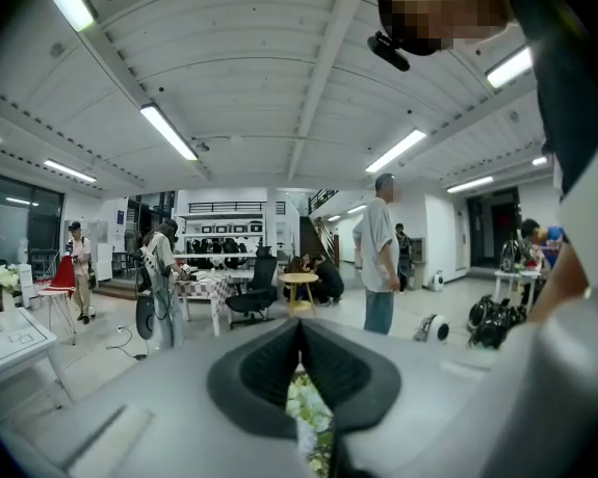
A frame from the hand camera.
Measure the surface at (311, 113) to the surface at (344, 297), straight line.

Close to 3.30 meters.

Measure the surface at (160, 189) to the surface at (438, 229), straight line.

Close to 7.28 meters.

Measure the surface at (229, 135) to the surface at (283, 294), straight line.

Close to 3.02 meters.

Of the surface at (160, 189) and the surface at (229, 135), is the latter farther from the camera? Write 1 for yes and 0 for no.

0

Along the viewing direction, how far away is the surface at (344, 297)?

Maybe 3.20 meters.

